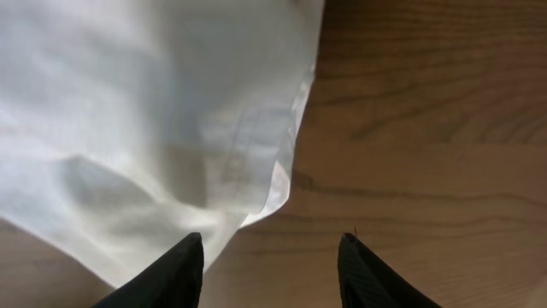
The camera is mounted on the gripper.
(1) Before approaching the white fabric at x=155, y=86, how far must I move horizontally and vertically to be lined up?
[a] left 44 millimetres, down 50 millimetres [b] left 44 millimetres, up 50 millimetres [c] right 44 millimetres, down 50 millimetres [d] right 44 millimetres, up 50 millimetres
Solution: b
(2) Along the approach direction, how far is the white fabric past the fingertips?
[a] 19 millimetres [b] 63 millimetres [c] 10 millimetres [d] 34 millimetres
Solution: d
